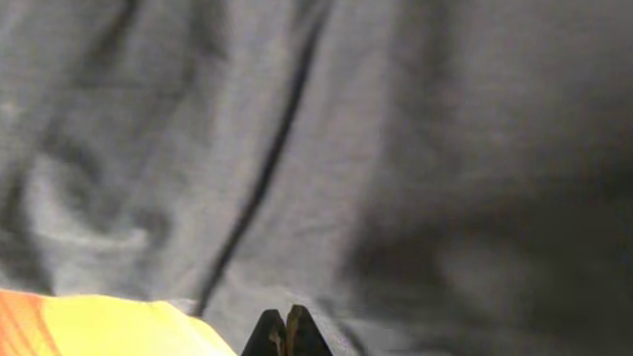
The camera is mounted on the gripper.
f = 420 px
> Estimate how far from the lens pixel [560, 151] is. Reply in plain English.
Seen from the camera, pixel [560, 151] lies at a depth of 11.5 centimeters.
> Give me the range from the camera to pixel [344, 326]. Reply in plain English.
In camera coordinates, pixel [344, 326] has a depth of 14.4 centimeters.
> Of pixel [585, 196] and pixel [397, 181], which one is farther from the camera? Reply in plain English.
When pixel [397, 181] and pixel [585, 196] are compared by camera distance, the farther is pixel [397, 181].
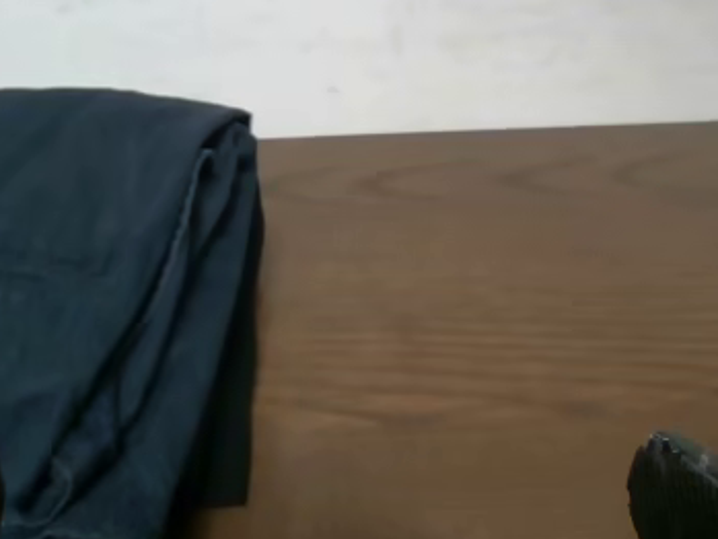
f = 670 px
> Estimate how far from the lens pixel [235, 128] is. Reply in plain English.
Seen from the camera, pixel [235, 128] lies at a depth of 33.2 centimeters.
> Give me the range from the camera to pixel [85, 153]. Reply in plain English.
In camera coordinates, pixel [85, 153] has a depth of 30.0 centimeters.
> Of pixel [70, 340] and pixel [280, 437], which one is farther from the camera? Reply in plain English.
When pixel [280, 437] and pixel [70, 340] are compared by camera distance, the farther is pixel [280, 437].
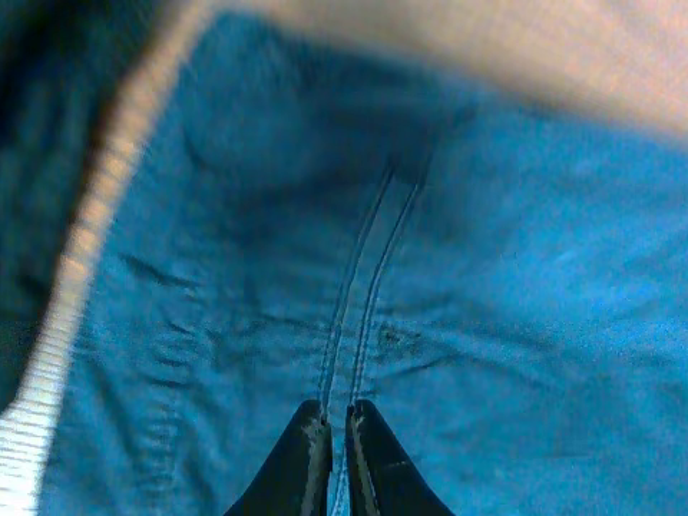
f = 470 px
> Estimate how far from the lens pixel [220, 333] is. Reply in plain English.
Seen from the camera, pixel [220, 333] lies at a depth of 19.4 centimeters.
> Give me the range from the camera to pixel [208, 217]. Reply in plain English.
In camera coordinates, pixel [208, 217] has a depth of 19.4 centimeters.
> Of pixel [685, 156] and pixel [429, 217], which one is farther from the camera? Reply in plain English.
When pixel [429, 217] and pixel [685, 156] are compared by camera distance, the farther is pixel [685, 156].
